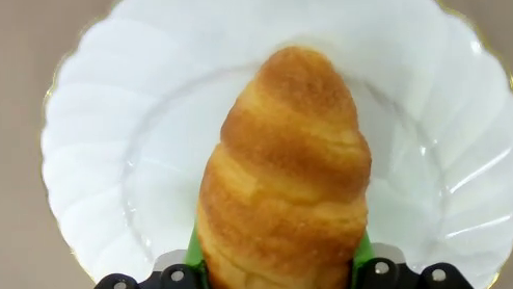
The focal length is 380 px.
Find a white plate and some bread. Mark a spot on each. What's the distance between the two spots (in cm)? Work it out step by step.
White plate: pixel (115, 103), depth ≈ 13.8 cm
Bread: pixel (284, 192), depth ≈ 11.2 cm
Difference in the image plane ≈ 6.9 cm
Depth difference = 13.8 - 11.2 = 2.6 cm
Total distance = sqrt(difference in the image plane^2 + depth difference^2) = sqrt(6.9^2 + 2.6^2) = 7.4 cm
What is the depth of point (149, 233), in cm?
16.9
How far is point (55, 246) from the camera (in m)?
0.200
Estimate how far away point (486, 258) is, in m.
0.146
